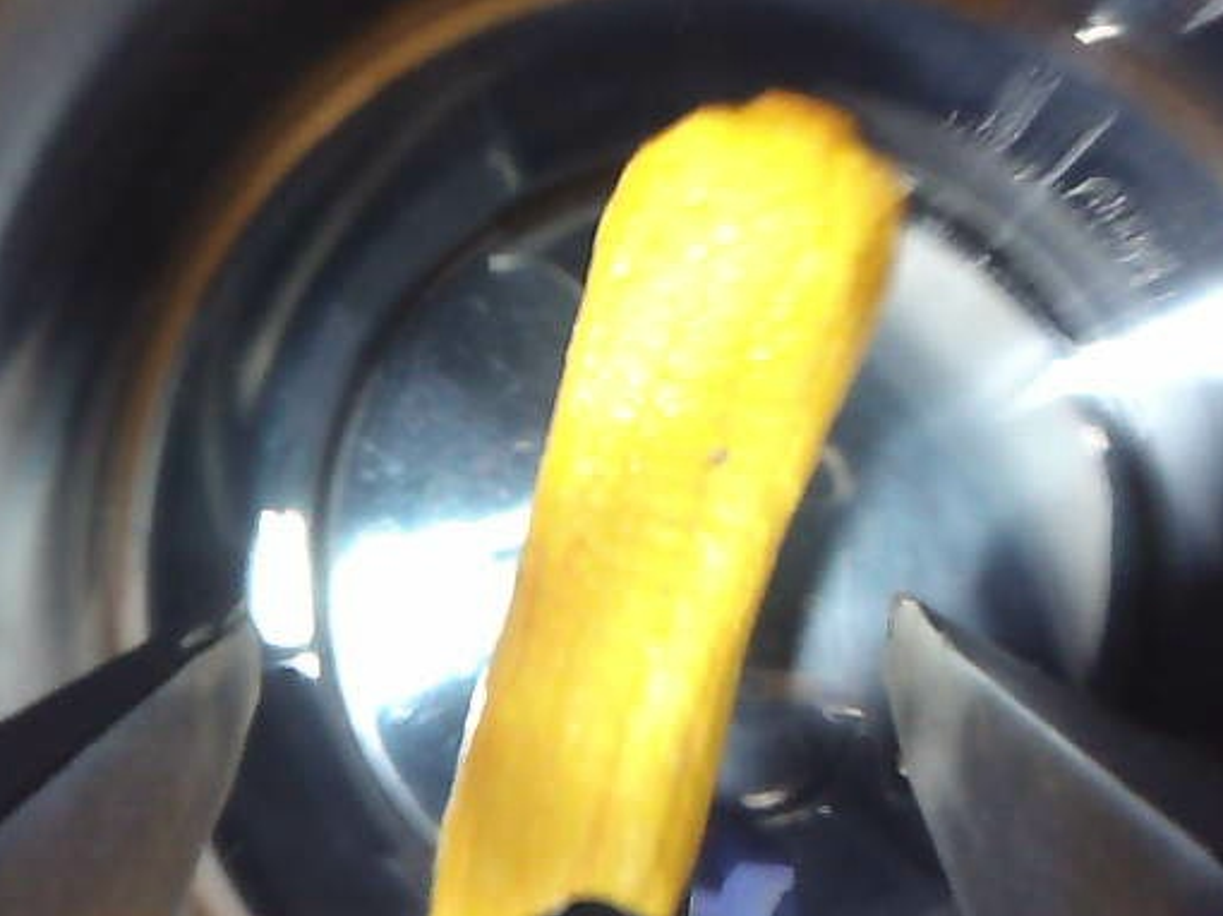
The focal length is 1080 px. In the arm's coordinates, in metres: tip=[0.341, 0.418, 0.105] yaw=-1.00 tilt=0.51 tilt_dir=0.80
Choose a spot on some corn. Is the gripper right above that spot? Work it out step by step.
Corn: at (689, 538)
Spot straight below the gripper: (572, 623)
Gap right in the picture ≈ 0.015 m
Gap up in the picture ≈ 0.011 m
Picture right, in the arm's axes = (cos(yaw), sin(yaw)) = (cos(-1.00), sin(-1.00)) = (0.540, -0.841)
Picture up, in the arm's axes = (-sin(yaw), cos(yaw)) = (0.841, 0.540)
Move = gap right · picture right + gap up · picture up = 0.015 · (0.540, -0.841) + 0.011 · (0.841, 0.540) = (0.017, -0.007) m
Goal = tip + move = (0.341, 0.418) + (0.017, -0.007) = (0.358, 0.411) m
Length of the move = √(0.017² + (-0.007)²) = 0.018 m
Lined up (within 0.02 m)? 0.018 < 0.02, so yes
